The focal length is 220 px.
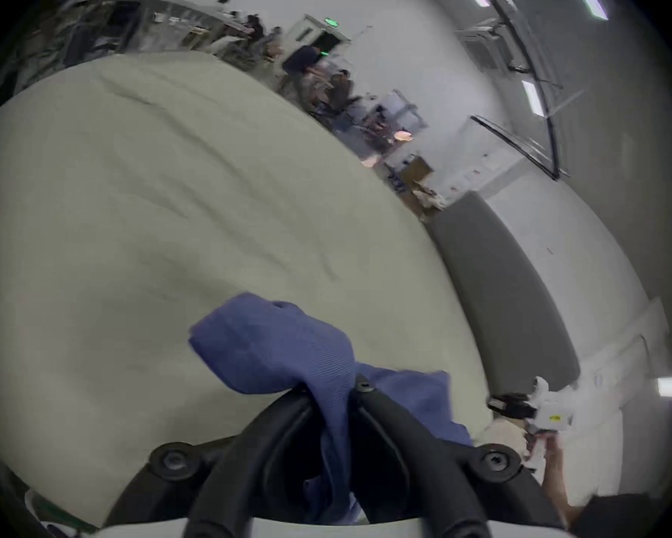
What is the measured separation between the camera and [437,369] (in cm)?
48.6

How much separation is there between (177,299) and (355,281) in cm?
30.9

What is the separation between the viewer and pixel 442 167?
22.693 feet

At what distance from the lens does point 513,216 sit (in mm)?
5582

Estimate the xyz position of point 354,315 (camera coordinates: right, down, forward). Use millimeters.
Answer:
(31, 77, 358)

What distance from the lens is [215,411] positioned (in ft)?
0.467

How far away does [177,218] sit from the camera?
20.7 centimetres

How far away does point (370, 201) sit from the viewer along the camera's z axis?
2.688 feet

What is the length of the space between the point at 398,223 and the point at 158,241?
91.9 cm

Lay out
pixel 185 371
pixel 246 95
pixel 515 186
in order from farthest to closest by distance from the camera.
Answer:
pixel 515 186, pixel 246 95, pixel 185 371

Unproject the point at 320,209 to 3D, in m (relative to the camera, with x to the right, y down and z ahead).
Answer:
(-0.033, -0.132, 0.472)

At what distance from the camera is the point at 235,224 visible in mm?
270

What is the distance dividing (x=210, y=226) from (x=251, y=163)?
20.4cm

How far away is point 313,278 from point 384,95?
7201 mm

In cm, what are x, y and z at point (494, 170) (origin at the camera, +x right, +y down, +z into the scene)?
(565.7, -359.3, 591.1)

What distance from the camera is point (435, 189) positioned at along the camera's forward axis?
7.601 metres

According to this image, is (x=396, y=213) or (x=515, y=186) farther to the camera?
(x=515, y=186)

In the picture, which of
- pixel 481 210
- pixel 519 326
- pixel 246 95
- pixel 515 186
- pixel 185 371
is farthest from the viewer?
pixel 515 186

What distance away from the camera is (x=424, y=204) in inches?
176.86

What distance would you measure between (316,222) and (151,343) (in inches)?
13.84

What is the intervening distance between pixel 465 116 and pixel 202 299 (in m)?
8.621

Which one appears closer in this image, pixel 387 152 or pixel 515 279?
pixel 515 279

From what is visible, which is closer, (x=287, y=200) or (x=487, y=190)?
(x=287, y=200)
